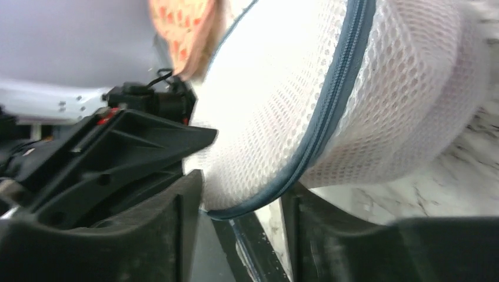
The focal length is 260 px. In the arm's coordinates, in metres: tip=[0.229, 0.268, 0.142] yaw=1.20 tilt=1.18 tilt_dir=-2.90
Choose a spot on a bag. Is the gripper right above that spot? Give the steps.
Bag: pixel (342, 92)
Where the gripper would land: (239, 174)
Error right in the image ~ 0.061 m
Error up in the image ~ 0.040 m
Image right, in the arm's axes = (cos(yaw), sin(yaw)) = (cos(1.20), sin(1.20)) = (0.362, 0.932)
Image up, in the arm's axes = (-sin(yaw), cos(yaw)) = (-0.932, 0.362)
Move = error right * image right + error up * image up = 0.061 * (0.362, 0.932) + 0.040 * (-0.932, 0.362) = (-0.015, 0.071) m
Goal = tip + move = (0.229, 0.268) + (-0.015, 0.071) = (0.214, 0.339) m
Distance to move = sqrt((-0.015)**2 + 0.071**2) = 0.073 m
Lined up (within 0.02 m)? 0.073 >= 0.02, so no
